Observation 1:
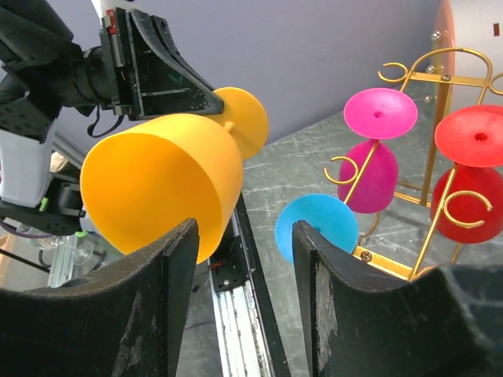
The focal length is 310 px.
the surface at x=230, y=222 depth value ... 0.731 meters
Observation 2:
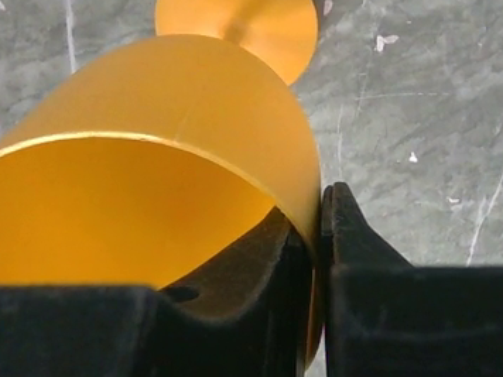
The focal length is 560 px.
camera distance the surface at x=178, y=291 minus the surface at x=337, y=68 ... -0.195 meters
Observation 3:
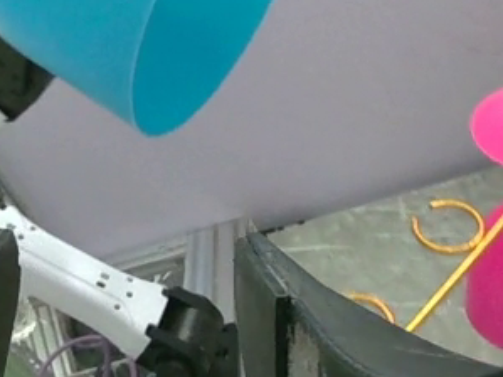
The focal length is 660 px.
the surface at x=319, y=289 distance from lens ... 0.106 meters
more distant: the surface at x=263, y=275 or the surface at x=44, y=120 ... The surface at x=44, y=120
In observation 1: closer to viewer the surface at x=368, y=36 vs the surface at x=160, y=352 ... The surface at x=160, y=352
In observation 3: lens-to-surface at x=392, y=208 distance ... 0.871 meters
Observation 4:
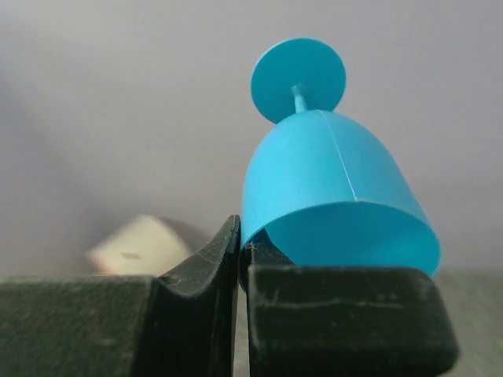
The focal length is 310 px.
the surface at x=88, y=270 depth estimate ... 0.910 meters
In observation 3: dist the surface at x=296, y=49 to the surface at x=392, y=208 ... 0.237 meters
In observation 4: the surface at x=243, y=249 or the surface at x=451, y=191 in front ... The surface at x=243, y=249
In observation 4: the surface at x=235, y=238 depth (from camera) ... 0.116 meters
